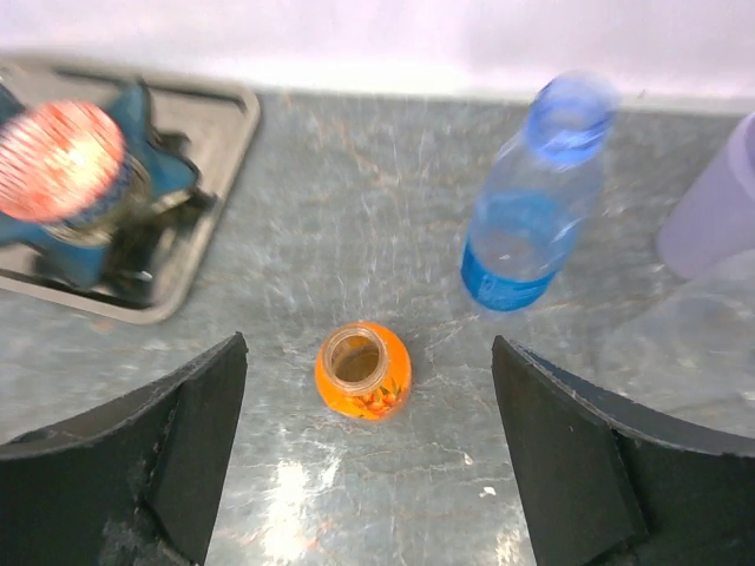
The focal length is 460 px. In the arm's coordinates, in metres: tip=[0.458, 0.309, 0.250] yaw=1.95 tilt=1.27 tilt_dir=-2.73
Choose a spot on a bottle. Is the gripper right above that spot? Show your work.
Bottle: at (540, 189)
Spot straight below the gripper: (402, 423)
Gap right in the image ≈ 0.075 m
Gap up in the image ≈ 0.084 m
Image right, in the arm's axes = (cos(yaw), sin(yaw)) = (cos(1.95), sin(1.95)) = (-0.370, 0.929)
Image up, in the arm's axes = (-sin(yaw), cos(yaw)) = (-0.929, -0.370)
Move = gap right * image right + gap up * image up = 0.075 * (-0.370, 0.929) + 0.084 * (-0.929, -0.370) = (-0.106, 0.039) m
Goal = tip + move = (0.458, 0.309) + (-0.106, 0.039) = (0.352, 0.348) m
Length of the move = sqrt((-0.106)^2 + 0.039^2) = 0.113 m
Lined up (within 0.02 m)? 0.113 >= 0.02, so no
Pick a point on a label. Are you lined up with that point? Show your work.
Label: at (499, 294)
Spot straight below the gripper: (402, 423)
Gap right in the image ≈ 0.069 m
Gap up in the image ≈ 0.070 m
Image right, in the arm's axes = (cos(yaw), sin(yaw)) = (cos(1.95), sin(1.95)) = (-0.370, 0.929)
Image up, in the arm's axes = (-sin(yaw), cos(yaw)) = (-0.929, -0.370)
Move = gap right * image right + gap up * image up = 0.069 * (-0.370, 0.929) + 0.070 * (-0.929, -0.370) = (-0.091, 0.038) m
Goal = tip + move = (0.458, 0.309) + (-0.091, 0.038) = (0.367, 0.347) m
Length of the move = sqrt((-0.091)^2 + 0.038^2) = 0.099 m
Lined up (within 0.02 m)? 0.099 >= 0.02, so no
